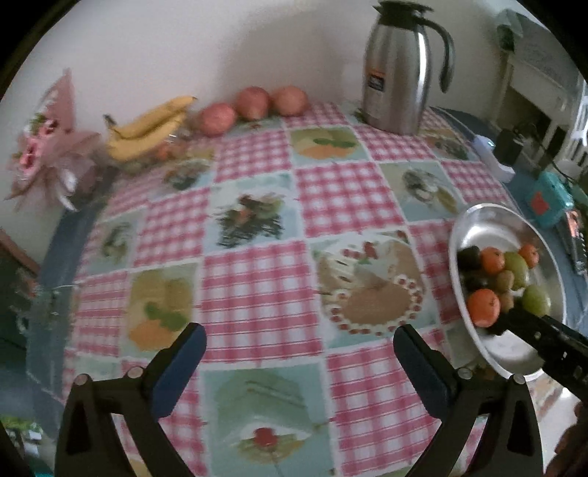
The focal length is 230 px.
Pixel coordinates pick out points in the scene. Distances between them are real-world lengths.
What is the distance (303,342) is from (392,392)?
3.79 inches

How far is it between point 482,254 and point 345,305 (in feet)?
0.575

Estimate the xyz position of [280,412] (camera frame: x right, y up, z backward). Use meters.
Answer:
(-0.015, -0.135, -0.164)

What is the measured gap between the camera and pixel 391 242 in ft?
0.778

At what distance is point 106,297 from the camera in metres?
0.234

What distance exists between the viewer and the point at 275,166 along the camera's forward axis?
1.031 feet

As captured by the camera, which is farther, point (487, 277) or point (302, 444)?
point (487, 277)

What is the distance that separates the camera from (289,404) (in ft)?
0.551

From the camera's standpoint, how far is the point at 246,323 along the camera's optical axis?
0.209 meters

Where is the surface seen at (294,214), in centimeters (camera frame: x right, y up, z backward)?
(-0.5, 5.2, -26.7)

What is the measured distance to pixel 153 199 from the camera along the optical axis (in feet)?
1.029

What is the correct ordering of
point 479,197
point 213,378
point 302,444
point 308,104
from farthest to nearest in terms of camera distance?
point 308,104 → point 479,197 → point 213,378 → point 302,444

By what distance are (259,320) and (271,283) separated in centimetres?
4.0

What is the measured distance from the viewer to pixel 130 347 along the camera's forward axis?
0.199m

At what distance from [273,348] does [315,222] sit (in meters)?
0.146

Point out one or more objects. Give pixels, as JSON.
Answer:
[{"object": "steel thermos jug", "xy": [398, 70]}, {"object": "pink bouquet", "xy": [47, 154]}]

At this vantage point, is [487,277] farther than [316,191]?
No

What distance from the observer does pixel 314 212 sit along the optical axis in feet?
0.873
